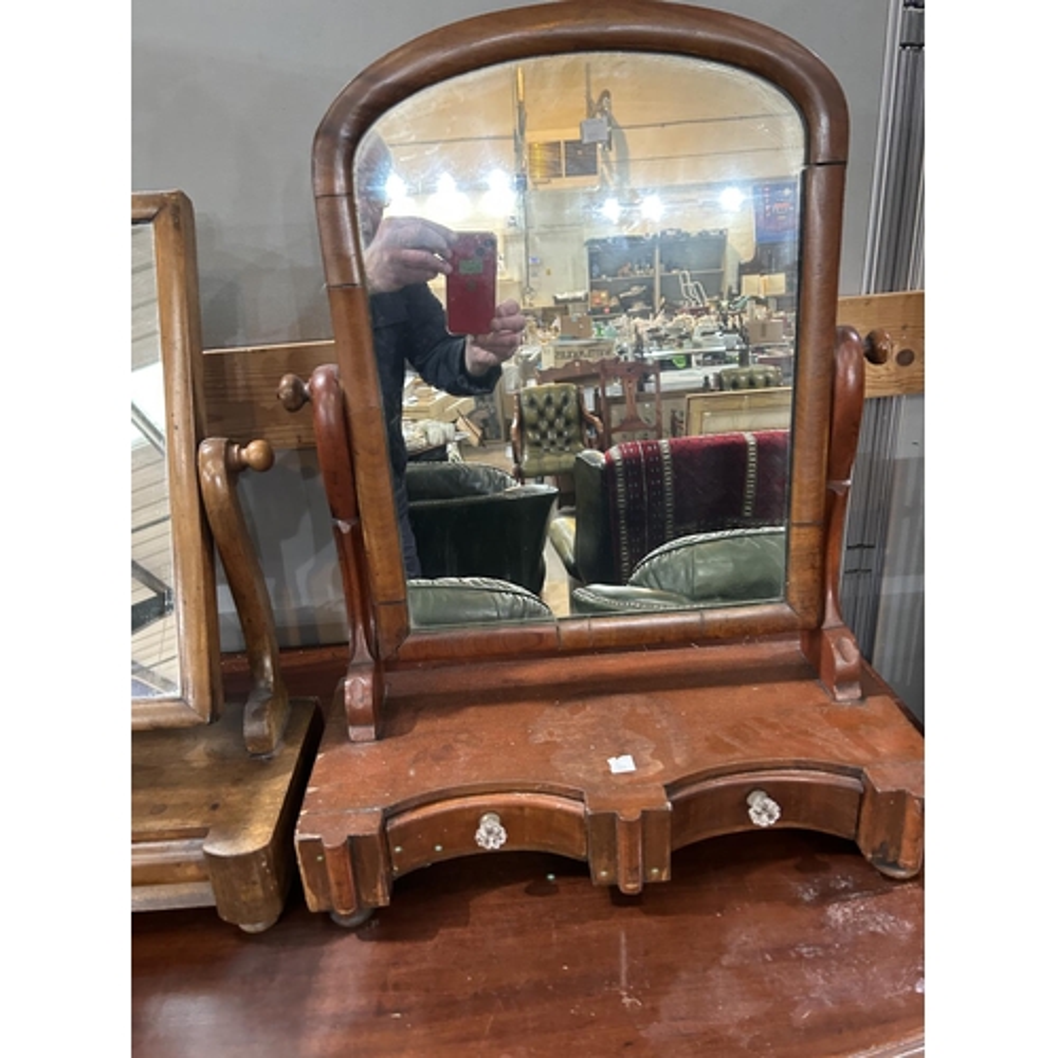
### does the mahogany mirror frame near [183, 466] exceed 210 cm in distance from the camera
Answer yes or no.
no

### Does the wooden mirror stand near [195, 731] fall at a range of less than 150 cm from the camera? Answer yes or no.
yes

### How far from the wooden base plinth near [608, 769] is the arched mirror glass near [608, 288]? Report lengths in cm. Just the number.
42.4

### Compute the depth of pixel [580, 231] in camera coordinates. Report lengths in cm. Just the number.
96.1

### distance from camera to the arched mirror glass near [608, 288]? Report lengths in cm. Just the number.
97.0

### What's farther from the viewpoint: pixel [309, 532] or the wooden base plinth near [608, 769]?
pixel [309, 532]

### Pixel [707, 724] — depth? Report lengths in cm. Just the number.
104.2

